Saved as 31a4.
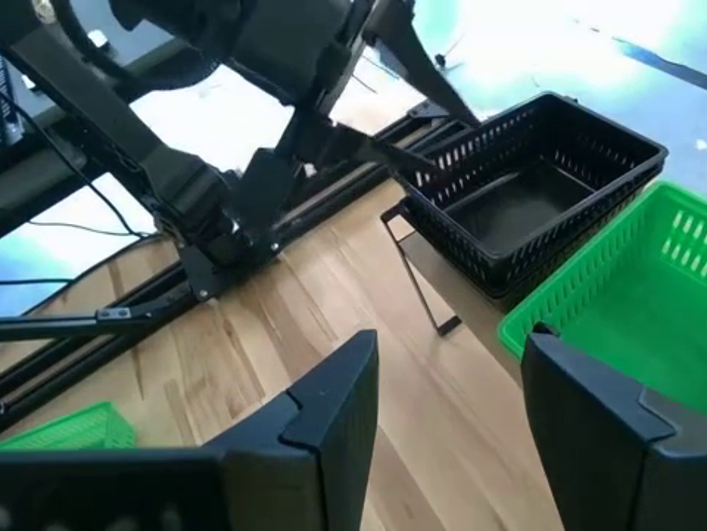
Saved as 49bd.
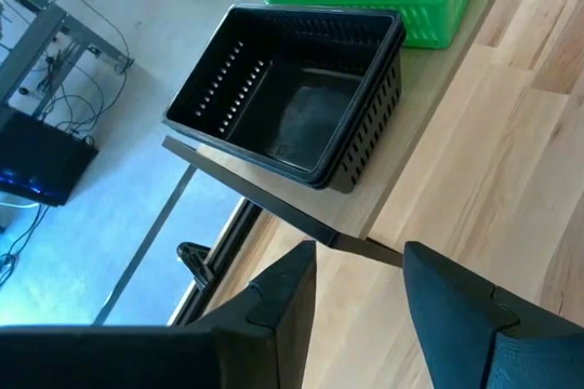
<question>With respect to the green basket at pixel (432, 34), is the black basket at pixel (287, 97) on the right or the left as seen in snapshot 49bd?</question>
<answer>left</answer>
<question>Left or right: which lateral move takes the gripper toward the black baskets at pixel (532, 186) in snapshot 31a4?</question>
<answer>right</answer>
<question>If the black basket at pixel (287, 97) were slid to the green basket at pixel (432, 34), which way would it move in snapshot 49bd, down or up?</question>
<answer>up</answer>
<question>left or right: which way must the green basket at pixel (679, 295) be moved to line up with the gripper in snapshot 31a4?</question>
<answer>left</answer>
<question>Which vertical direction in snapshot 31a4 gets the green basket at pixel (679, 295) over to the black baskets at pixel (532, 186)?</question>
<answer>up</answer>
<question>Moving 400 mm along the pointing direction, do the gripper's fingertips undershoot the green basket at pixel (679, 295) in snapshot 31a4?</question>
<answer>nope</answer>
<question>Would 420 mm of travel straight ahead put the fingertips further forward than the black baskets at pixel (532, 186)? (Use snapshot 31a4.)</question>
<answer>yep</answer>
